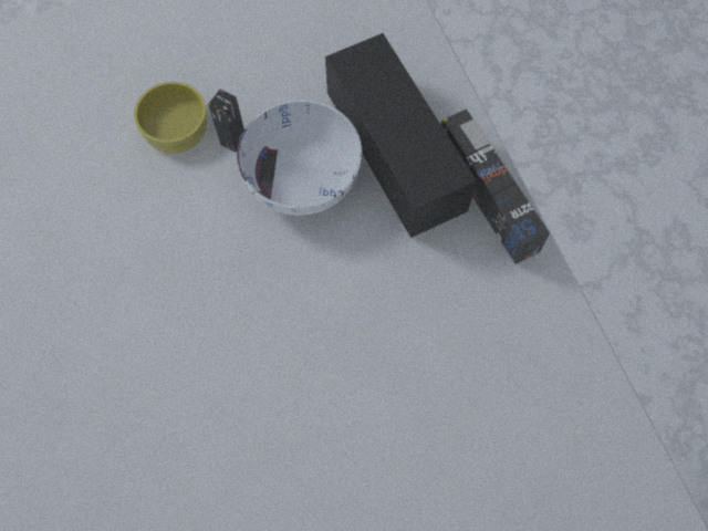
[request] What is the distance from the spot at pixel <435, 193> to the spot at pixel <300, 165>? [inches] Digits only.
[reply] 4.5
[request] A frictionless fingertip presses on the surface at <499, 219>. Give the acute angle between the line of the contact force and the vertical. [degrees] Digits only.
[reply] 89
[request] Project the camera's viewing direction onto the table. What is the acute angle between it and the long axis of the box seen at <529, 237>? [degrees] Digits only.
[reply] 26
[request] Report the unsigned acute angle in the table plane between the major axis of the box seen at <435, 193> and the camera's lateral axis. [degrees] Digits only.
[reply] 64
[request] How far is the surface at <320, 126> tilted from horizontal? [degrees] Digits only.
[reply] 56
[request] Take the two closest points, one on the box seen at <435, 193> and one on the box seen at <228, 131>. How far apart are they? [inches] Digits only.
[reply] 2.9
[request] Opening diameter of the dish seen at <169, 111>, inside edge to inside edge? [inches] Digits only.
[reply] 2.0
